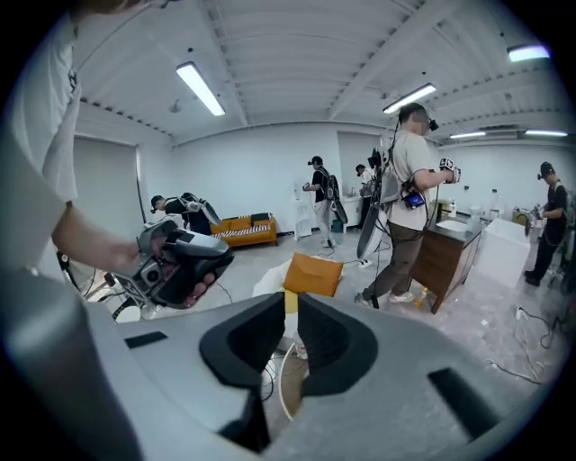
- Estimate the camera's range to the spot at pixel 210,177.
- The depth is 3.016m.
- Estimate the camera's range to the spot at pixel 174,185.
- The depth is 2.834m.
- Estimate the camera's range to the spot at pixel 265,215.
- The depth is 3.384m.
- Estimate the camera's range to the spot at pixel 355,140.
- The depth is 3.207m.
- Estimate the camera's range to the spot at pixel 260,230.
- The depth is 2.974m.
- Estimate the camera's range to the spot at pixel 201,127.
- The depth is 2.504m.
